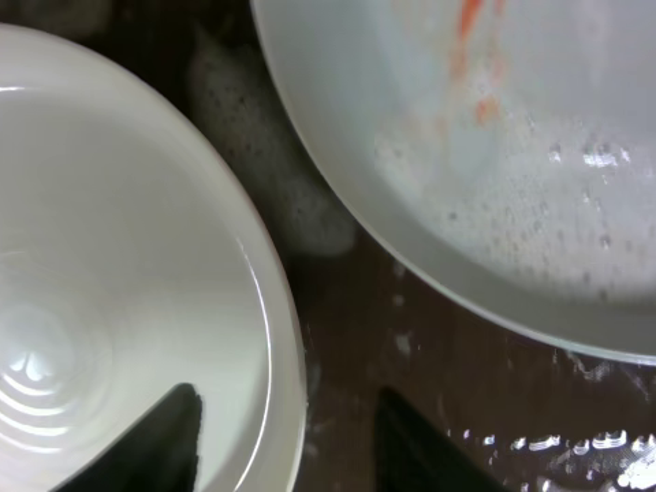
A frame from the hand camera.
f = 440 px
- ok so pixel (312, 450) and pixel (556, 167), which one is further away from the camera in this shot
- Pixel (312, 450).
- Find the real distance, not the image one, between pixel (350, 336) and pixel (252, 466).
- 52 mm.
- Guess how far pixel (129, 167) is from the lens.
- 125 mm.
